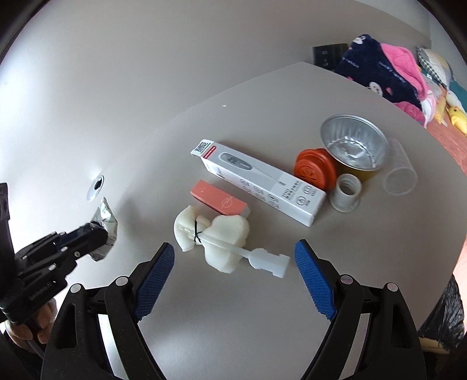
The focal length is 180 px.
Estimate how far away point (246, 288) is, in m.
0.14
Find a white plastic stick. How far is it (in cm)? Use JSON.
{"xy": [259, 259], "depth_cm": 13.2}
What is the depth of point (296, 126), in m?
0.22
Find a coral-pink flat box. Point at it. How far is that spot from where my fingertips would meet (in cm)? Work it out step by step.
Where the fingertips would meet: pixel (235, 246), depth ~ 12.9 cm
Coral-pink flat box: pixel (219, 199), depth ~ 17.5 cm
Forward = object depth - fingertip depth = 17.5 - 12.9 = 4.6 cm
Right of the fingertips ~ -1.6 cm
Down from the fingertips ~ -3.4 cm
Total distance = sqrt(forward**2 + right**2 + down**2) = sqrt(4.6**2 + (-1.6)**2 + (-3.4)**2) = 5.9 cm
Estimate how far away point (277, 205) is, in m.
0.16
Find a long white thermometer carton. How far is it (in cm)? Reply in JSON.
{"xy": [260, 183], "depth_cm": 16.2}
